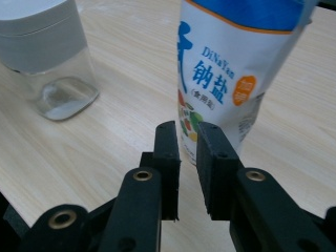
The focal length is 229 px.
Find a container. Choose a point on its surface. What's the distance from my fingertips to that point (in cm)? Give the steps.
Where the fingertips would meet: pixel (184, 139), depth: about 11.2 cm
Container: pixel (31, 36), depth: about 17.7 cm
Ahead = object depth - fingertip depth = 17.7 - 11.2 = 6.5 cm
Right of the fingertips: about -11.5 cm
Down from the fingertips: about -7.6 cm
Distance = sqrt(ahead^2 + right^2 + down^2) = sqrt(6.5^2 + (-11.5)^2 + (-7.6)^2) = 15.2 cm
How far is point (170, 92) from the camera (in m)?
0.284
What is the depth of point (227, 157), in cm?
7.6
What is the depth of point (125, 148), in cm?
23.0
